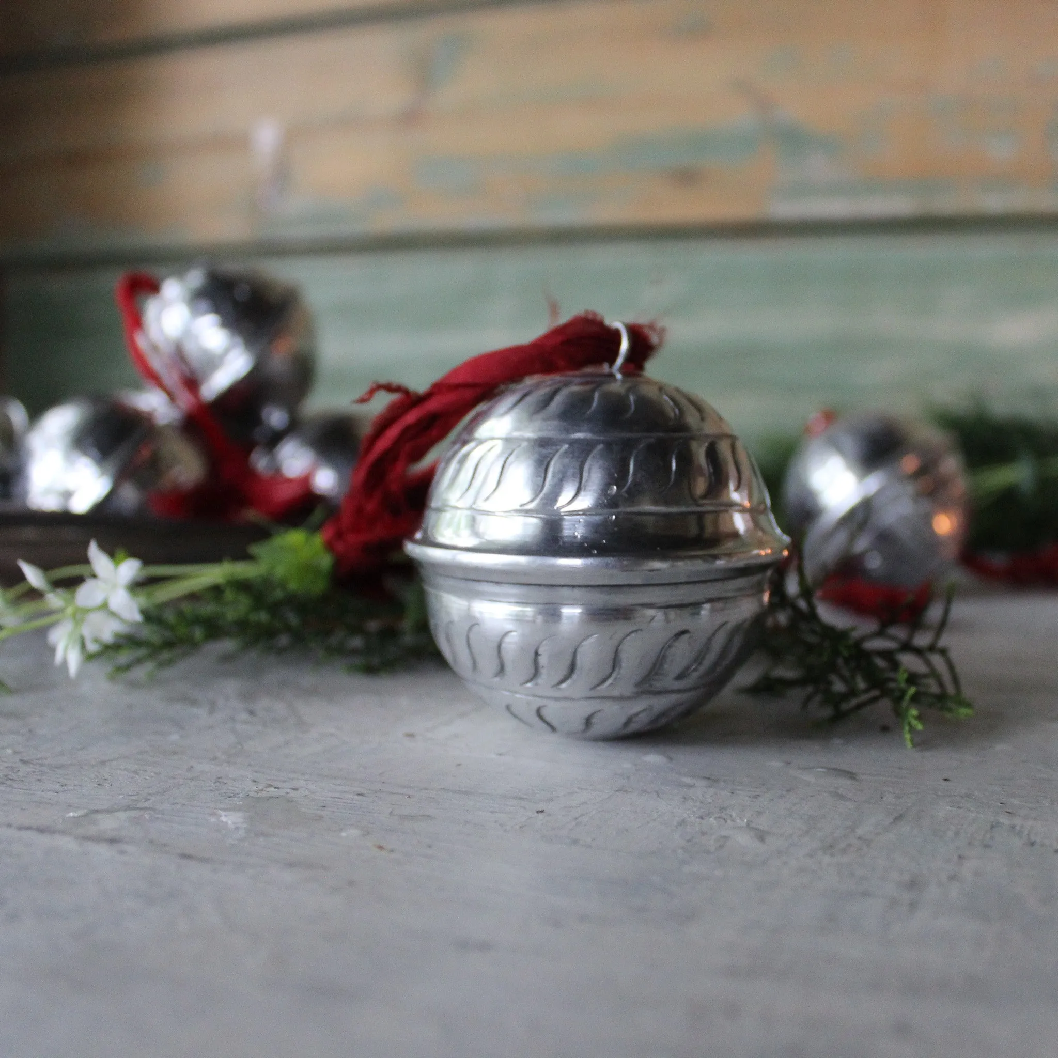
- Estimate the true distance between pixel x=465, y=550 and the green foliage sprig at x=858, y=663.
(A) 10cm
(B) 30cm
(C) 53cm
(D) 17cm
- A
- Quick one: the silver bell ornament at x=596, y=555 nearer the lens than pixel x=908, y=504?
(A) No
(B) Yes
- B
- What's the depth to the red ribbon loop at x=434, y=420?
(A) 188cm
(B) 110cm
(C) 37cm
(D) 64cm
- C
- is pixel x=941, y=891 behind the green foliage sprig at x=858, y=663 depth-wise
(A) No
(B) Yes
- A
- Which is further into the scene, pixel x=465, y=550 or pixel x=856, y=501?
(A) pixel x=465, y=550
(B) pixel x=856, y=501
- B
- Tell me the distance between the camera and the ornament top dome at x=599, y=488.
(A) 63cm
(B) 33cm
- B
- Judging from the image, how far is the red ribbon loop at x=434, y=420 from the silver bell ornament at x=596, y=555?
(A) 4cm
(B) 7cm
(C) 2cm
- B
